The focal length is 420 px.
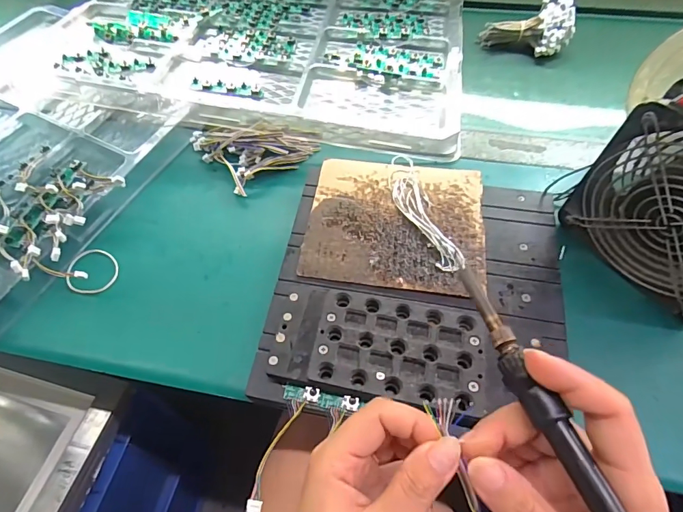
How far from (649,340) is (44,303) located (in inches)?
22.05

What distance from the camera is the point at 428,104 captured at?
523mm

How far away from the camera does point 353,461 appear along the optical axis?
21.8 centimetres

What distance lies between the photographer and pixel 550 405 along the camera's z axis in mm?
214

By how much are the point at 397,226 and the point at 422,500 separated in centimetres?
25.7

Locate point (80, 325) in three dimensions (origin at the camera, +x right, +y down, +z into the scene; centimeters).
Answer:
(-25.2, 6.7, 38.5)

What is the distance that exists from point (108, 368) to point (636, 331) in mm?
473

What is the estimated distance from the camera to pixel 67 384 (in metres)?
0.463

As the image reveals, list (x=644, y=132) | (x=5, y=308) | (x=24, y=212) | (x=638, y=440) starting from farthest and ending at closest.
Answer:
1. (x=24, y=212)
2. (x=5, y=308)
3. (x=644, y=132)
4. (x=638, y=440)

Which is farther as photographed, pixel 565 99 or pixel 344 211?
pixel 565 99

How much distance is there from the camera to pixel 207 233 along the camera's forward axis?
0.440 metres

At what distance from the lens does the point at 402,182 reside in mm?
438

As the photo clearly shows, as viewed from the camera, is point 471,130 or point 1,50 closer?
point 471,130

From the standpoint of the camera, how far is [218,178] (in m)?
0.484

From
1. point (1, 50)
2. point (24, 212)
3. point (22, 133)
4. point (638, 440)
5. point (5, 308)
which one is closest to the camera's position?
point (638, 440)

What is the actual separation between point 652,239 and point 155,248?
1.509ft

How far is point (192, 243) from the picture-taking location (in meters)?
0.433

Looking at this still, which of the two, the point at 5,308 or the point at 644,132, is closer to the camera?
the point at 644,132

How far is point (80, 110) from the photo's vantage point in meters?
0.523

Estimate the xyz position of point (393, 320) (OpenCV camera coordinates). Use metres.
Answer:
(0.043, 0.054, 0.350)

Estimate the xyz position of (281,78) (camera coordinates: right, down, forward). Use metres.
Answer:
(-0.079, -0.230, 0.537)

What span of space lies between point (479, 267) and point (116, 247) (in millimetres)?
368

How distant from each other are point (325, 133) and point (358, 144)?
46 mm
